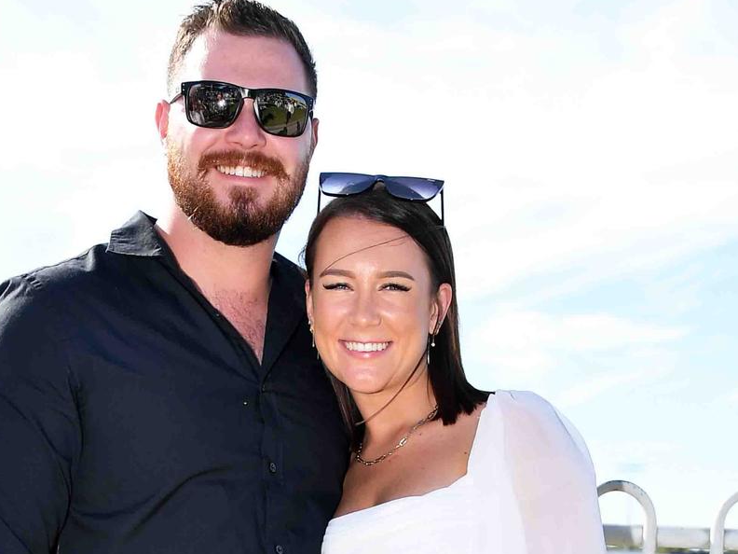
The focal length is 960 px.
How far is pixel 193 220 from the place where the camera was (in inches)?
110

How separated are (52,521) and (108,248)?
0.78 meters

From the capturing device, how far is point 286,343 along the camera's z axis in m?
2.83

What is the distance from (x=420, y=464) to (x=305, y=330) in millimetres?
556

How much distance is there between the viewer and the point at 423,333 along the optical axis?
290cm

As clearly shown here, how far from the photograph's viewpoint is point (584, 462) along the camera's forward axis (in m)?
2.60

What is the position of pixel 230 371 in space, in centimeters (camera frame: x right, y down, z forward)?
(-38, 26, 261)

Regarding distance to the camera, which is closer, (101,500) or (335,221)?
(101,500)

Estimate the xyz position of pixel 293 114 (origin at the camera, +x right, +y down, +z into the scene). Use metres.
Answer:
(-0.23, -0.49, 2.91)

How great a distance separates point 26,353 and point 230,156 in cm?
82

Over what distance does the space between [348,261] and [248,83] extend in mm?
612

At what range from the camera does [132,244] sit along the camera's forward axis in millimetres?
2761

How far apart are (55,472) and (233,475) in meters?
0.45

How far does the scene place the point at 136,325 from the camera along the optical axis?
8.37 feet

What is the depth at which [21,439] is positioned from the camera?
2306 mm

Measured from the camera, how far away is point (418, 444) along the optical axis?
289cm

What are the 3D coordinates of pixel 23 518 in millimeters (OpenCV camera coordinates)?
(-839, 585, 2296)

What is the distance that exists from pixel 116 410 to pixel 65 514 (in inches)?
11.7

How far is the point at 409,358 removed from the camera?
2.89m

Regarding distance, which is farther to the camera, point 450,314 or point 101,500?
point 450,314
